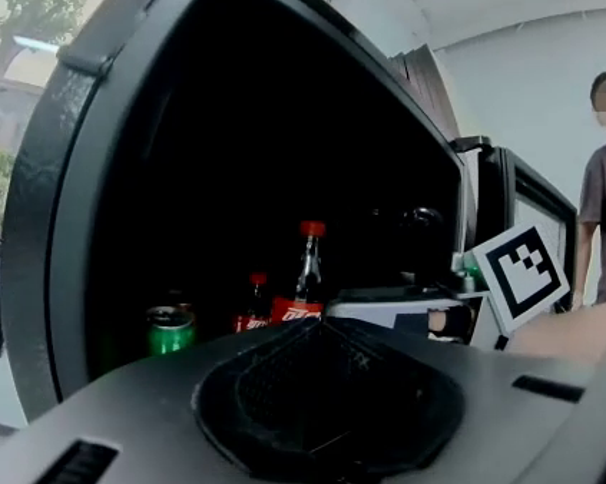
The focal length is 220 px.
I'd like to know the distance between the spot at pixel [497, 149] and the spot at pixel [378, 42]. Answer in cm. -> About 140 centimetres
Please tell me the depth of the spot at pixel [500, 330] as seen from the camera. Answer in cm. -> About 11 centimetres
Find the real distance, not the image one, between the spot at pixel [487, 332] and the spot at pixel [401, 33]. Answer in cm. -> About 208 centimetres
